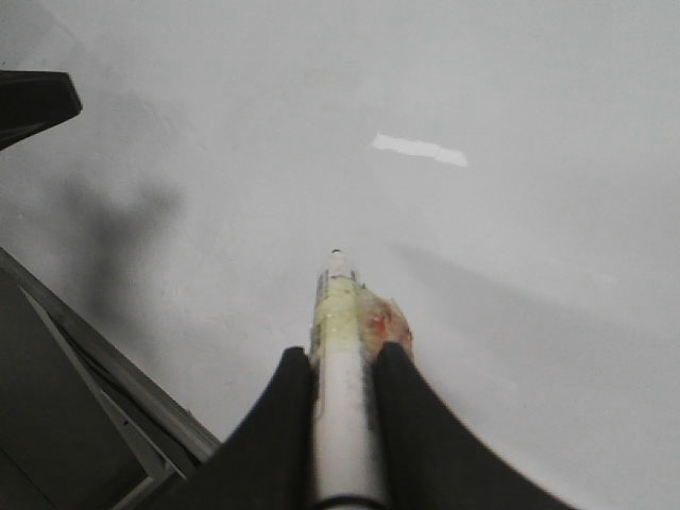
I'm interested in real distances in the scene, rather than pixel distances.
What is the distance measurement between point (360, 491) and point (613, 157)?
0.522 ft

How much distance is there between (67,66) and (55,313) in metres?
0.231

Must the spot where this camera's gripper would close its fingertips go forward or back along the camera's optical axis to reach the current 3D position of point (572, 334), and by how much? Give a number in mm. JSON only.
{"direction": "forward", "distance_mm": 80}

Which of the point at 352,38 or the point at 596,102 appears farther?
the point at 352,38

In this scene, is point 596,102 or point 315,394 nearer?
point 315,394

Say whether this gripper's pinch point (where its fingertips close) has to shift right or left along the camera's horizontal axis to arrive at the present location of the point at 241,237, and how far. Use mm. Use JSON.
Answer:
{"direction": "left", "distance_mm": 64}

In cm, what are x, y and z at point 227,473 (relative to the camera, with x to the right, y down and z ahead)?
(-1.5, 3.0, 6.9)

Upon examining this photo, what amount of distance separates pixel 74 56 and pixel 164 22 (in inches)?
5.75

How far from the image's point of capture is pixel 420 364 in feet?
0.791

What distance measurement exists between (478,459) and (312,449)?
2.8 cm

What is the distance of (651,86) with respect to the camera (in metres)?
0.178

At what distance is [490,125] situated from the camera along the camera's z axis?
8.47 inches

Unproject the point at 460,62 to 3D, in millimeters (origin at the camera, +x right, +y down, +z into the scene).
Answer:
(50, -77, 223)

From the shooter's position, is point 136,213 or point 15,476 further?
point 15,476

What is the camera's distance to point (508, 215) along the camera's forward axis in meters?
0.211

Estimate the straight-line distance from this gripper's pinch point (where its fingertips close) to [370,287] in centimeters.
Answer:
14.3

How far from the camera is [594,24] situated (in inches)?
7.45

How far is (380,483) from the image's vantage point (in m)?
0.078

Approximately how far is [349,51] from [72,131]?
32.7cm

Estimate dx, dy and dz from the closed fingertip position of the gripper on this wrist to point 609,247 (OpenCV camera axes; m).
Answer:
(0.094, -0.031, 0.071)

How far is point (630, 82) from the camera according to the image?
0.598 feet

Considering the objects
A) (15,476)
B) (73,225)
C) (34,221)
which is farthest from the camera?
(15,476)

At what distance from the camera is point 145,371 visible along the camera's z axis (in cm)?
40.3

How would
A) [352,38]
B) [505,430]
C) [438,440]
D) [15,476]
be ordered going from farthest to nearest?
[15,476] > [352,38] > [505,430] > [438,440]

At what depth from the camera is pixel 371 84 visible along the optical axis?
254 mm

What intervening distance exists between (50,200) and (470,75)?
0.449 metres

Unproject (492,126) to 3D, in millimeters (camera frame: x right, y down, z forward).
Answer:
(61, -48, 215)
